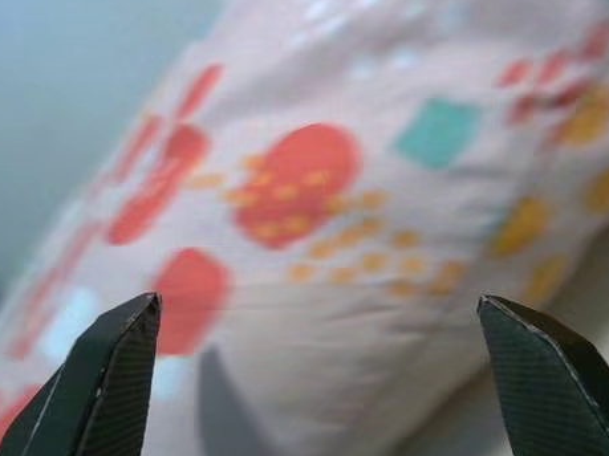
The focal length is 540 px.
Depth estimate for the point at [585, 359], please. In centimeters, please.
9
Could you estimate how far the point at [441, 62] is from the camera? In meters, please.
0.15
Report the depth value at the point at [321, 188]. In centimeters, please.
15
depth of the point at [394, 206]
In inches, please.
5
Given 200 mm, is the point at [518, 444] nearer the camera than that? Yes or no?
Yes
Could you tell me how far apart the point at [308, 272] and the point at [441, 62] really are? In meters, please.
0.07
